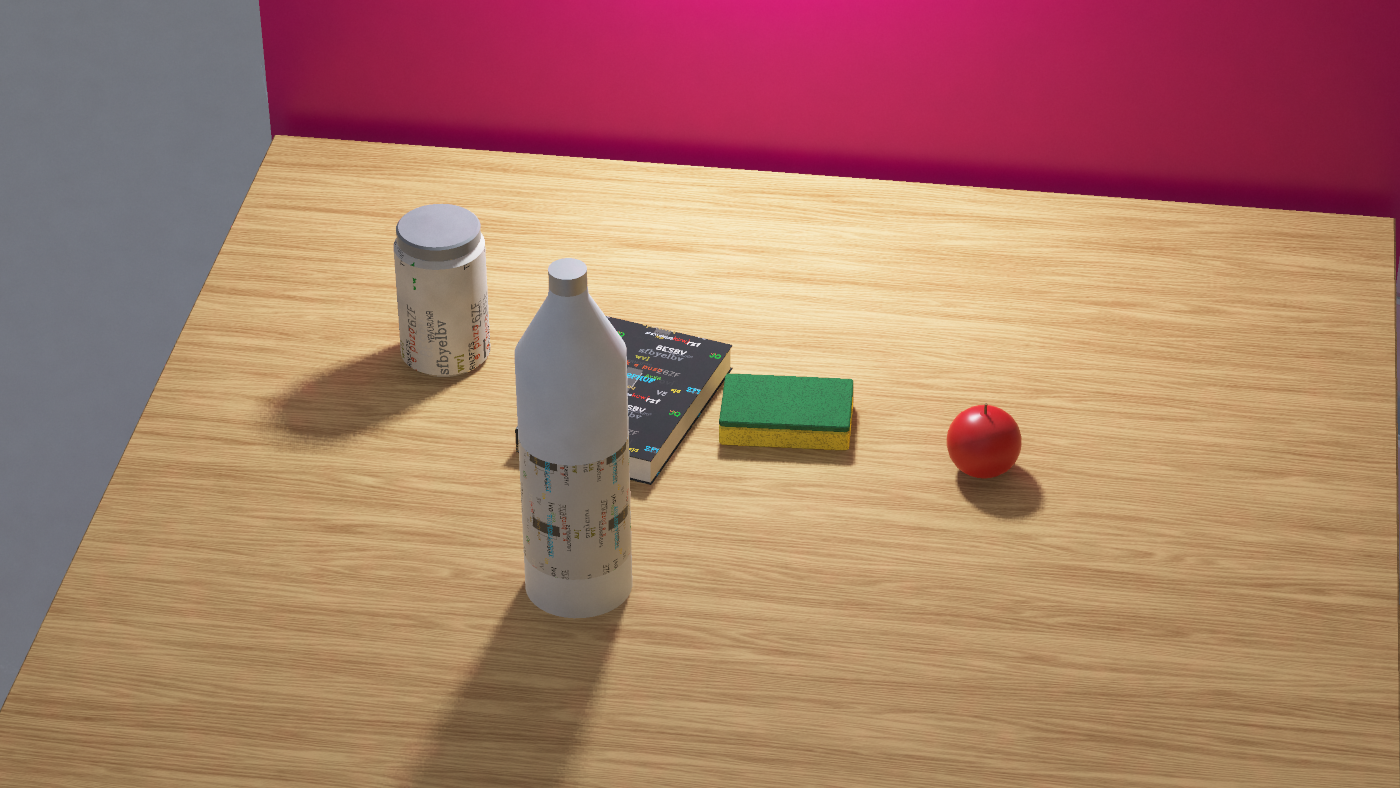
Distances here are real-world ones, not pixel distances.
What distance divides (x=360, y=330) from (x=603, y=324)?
0.515 meters

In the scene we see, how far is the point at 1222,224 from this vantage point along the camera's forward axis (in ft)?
10.944

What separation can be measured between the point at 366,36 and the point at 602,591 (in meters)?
0.798

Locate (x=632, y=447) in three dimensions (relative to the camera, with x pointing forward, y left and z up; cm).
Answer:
(301.4, 5.7, -4.6)

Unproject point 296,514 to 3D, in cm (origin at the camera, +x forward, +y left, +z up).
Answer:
(298.4, 34.0, -10.2)

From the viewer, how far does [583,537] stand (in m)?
2.822

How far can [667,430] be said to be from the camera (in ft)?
9.952

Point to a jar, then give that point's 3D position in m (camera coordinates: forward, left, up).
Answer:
(441, 290), at (3.084, 0.225, 0.090)

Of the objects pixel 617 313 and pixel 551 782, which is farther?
pixel 617 313

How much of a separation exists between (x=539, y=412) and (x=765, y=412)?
34.6 cm

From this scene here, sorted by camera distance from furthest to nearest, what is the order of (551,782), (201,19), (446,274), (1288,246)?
(201,19), (1288,246), (446,274), (551,782)

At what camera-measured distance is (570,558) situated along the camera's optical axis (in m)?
2.833

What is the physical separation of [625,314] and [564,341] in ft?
1.626

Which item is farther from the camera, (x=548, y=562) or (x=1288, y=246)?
(x=1288, y=246)

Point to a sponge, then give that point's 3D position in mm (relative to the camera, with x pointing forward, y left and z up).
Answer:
[786, 411], at (3053, -75, -15)

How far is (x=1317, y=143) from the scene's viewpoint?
3.336m

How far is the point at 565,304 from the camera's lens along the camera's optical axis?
8.937ft

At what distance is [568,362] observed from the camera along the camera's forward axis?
107.53 inches

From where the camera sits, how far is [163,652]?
9.313 ft
